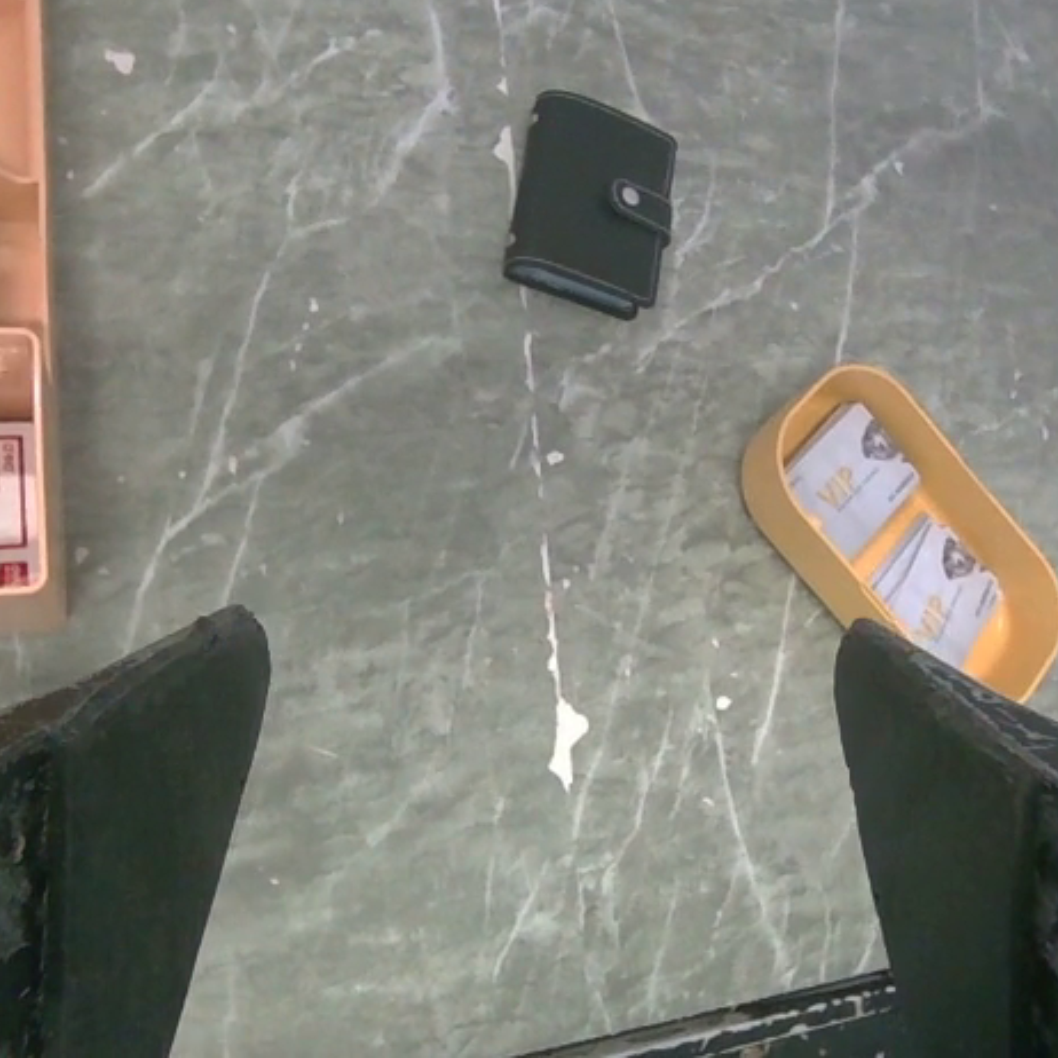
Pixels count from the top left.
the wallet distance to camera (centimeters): 49.6
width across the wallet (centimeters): 7.9
